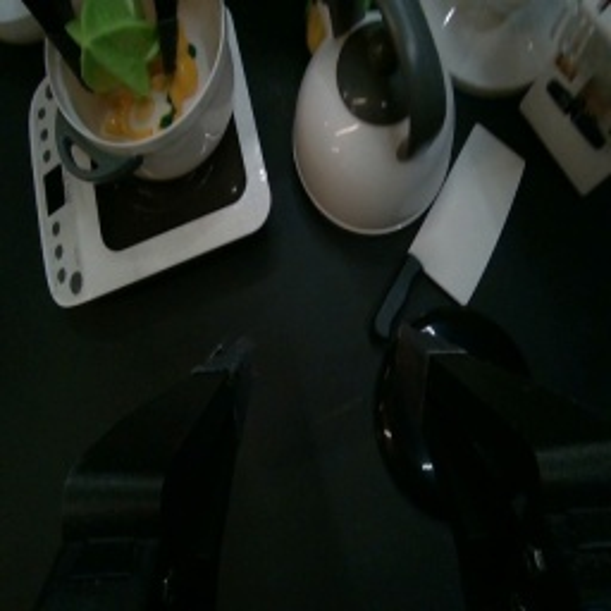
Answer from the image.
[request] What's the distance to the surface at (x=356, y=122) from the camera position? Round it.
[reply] approx. 0.25 m
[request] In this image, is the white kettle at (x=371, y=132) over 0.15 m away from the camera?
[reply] yes
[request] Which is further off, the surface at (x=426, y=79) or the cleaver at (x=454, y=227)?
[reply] the cleaver at (x=454, y=227)
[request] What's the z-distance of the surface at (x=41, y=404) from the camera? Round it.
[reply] approx. 0.29 m
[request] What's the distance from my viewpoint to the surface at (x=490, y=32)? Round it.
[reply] approx. 0.30 m
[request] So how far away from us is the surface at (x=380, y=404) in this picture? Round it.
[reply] approx. 0.27 m
